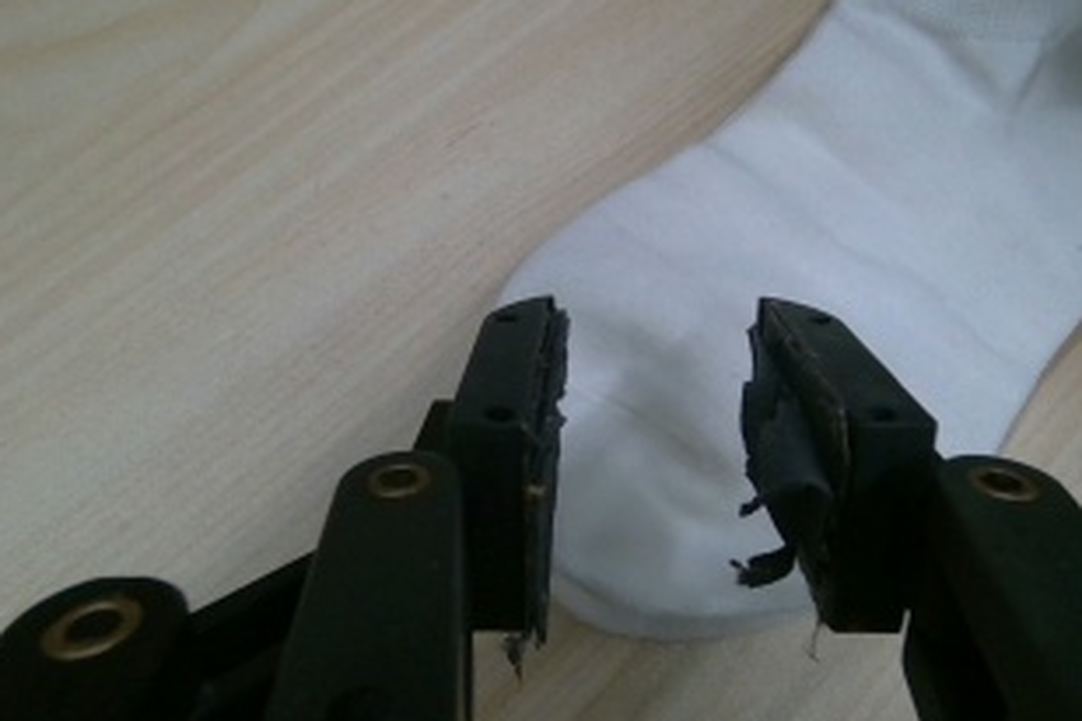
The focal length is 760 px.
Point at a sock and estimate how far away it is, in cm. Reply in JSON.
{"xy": [961, 162], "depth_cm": 17.4}
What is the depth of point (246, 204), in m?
0.15
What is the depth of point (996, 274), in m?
0.17
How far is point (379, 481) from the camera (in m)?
0.07
